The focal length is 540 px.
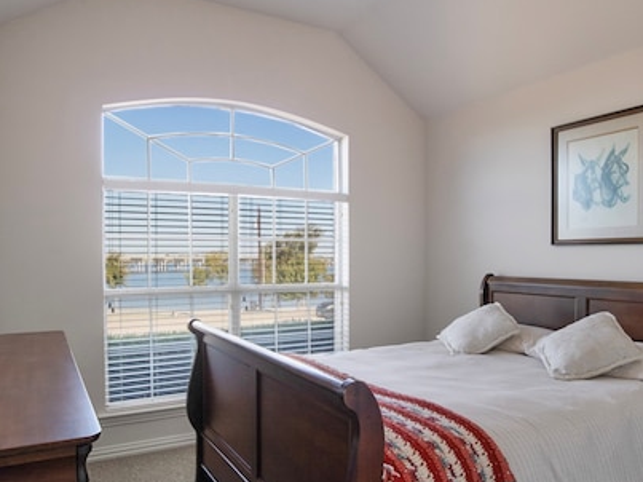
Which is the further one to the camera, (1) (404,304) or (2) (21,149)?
(1) (404,304)

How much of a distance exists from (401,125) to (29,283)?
10.4 feet

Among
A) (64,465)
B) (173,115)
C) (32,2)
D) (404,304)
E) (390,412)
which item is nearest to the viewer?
(64,465)

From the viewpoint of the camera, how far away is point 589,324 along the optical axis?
116 inches

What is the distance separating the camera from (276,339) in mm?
4304

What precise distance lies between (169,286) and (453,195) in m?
2.44

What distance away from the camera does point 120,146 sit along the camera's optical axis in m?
3.81

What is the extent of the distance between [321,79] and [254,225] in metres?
1.33

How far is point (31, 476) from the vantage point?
1134 mm

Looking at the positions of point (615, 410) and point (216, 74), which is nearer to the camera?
point (615, 410)

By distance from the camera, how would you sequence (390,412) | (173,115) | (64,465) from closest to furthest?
(64,465), (390,412), (173,115)

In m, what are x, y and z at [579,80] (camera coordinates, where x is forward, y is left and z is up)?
(3.61, -1.72, 1.06)

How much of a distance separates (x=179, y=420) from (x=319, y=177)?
2204mm

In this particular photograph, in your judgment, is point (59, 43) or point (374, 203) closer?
point (59, 43)

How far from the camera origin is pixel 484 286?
4095mm

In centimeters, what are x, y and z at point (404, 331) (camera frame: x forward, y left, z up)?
(475, -74, -81)

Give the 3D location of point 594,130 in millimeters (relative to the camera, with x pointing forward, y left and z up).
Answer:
(3487, -1770, 714)

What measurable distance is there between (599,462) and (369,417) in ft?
3.77

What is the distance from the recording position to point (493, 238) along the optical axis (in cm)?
419

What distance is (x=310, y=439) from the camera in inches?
70.6

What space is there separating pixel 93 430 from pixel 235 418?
1.36 m

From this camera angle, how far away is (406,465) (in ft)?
5.36

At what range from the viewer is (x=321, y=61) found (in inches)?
175
